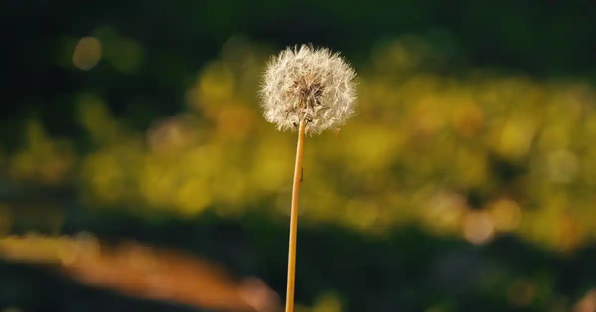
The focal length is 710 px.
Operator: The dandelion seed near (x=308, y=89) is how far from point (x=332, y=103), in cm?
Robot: roughly 1.4 cm
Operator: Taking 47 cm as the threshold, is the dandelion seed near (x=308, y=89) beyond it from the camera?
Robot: nope
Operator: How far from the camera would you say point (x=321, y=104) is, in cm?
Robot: Point (x=321, y=104) sits about 29.9 cm away.
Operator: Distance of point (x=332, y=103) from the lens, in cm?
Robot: 30.5 cm.
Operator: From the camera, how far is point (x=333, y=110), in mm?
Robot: It's 305 mm away.
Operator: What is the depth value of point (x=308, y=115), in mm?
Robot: Roughly 292 mm.
